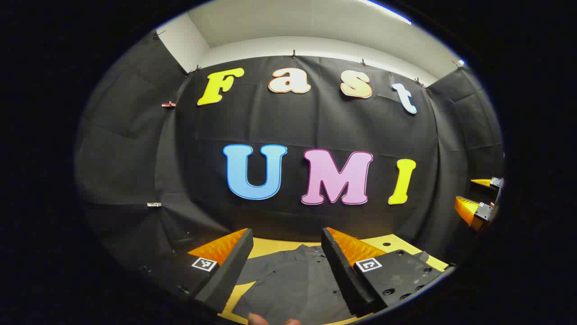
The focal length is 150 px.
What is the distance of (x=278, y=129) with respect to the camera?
70.0 cm

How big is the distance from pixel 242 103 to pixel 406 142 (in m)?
0.991

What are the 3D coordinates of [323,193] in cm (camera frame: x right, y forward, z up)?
(17.9, 70.2, -15.9)

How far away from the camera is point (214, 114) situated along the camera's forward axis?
703 millimetres

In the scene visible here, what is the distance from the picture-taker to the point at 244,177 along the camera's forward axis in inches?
27.97

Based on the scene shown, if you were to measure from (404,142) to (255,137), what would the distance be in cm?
85.6

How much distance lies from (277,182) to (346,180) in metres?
0.344

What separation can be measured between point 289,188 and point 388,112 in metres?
0.758

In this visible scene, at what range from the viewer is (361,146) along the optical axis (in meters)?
0.674

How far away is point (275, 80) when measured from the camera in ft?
2.291

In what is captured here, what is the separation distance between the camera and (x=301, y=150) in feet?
2.293

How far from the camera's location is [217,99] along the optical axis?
703 millimetres

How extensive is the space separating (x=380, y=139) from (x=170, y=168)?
48.22 inches

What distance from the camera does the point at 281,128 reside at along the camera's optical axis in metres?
0.700

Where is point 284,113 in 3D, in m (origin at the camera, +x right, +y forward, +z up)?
(-0.020, 0.700, 0.311)

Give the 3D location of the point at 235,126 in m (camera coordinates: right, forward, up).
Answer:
(-0.281, 0.703, 0.240)

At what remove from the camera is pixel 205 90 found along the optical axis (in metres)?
0.703

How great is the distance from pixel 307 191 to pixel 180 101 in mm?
1076
